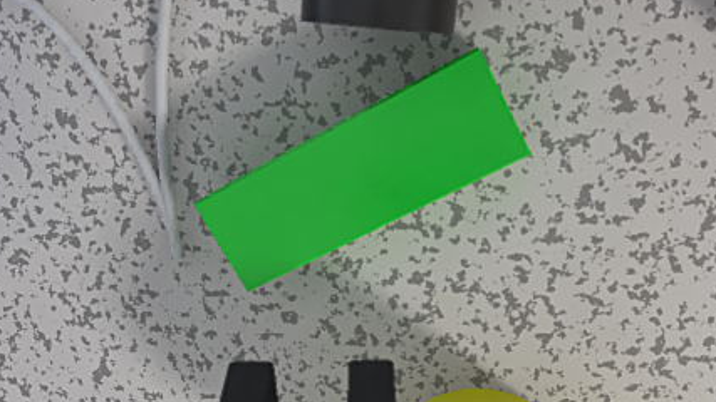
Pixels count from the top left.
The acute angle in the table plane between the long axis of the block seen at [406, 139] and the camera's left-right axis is 29°.
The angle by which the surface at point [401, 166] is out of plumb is 90°.
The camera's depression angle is 73°.
